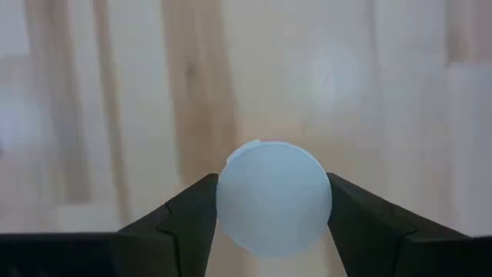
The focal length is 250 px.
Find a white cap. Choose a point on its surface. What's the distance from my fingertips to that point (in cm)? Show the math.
Where the fingertips would meet: pixel (270, 181), depth ≈ 10.9 cm
White cap: pixel (274, 188), depth ≈ 9.4 cm
Forward = object depth - fingertip depth = 9.4 - 10.9 = -1.5 cm
Right of the fingertips ≈ 0.0 cm
Down from the fingertips ≈ 0.0 cm
Straight-line distance = √(forward² + right² + down²) = √((-1.5)² + 0.0² + 0.0²) = 1.5 cm
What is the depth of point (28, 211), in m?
0.165
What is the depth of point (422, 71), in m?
0.158
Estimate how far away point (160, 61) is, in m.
0.160
